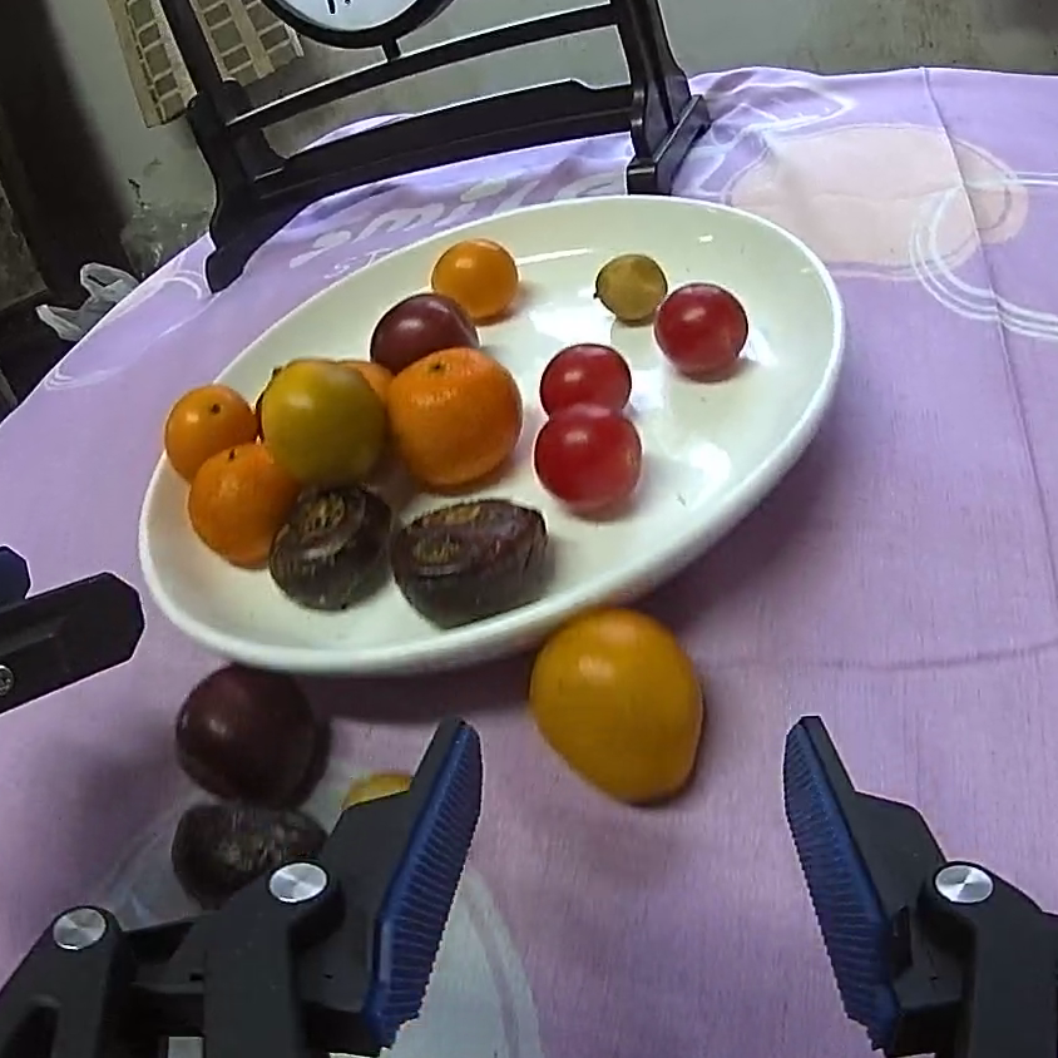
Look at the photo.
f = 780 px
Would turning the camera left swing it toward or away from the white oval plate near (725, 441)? Away from.
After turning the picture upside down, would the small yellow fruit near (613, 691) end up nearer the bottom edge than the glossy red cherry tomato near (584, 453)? No.
